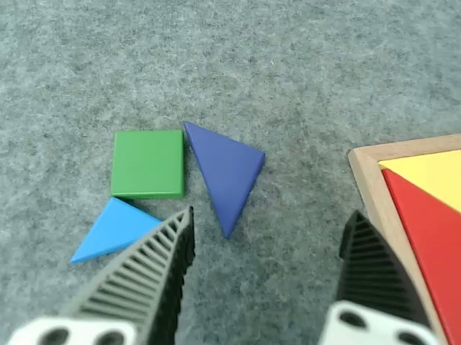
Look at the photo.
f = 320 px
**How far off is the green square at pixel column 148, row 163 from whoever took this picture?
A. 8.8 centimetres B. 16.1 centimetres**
B

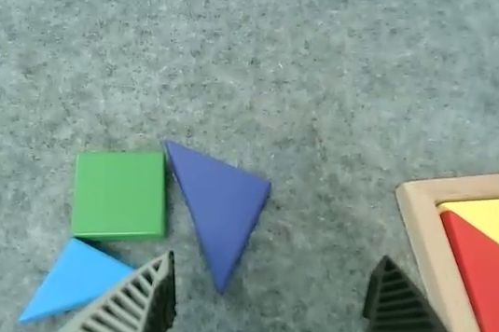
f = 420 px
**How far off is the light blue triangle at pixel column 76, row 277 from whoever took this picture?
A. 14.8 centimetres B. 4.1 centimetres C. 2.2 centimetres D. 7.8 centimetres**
A

